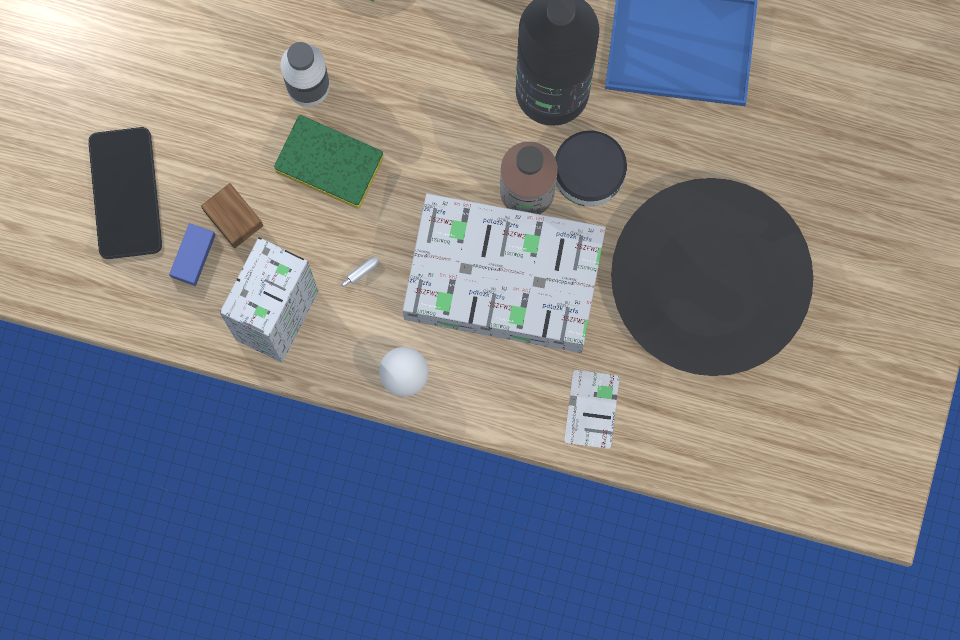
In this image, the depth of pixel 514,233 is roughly 2.69 m.
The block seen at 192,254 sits 2.73 m from the camera.
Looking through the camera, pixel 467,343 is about 2.72 m away.
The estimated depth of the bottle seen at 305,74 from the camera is 2.68 m.
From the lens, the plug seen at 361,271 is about 2.73 m away.
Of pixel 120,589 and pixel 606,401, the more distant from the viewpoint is pixel 120,589.
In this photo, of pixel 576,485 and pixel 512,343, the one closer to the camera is pixel 512,343.
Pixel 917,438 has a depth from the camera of 2.70 m.
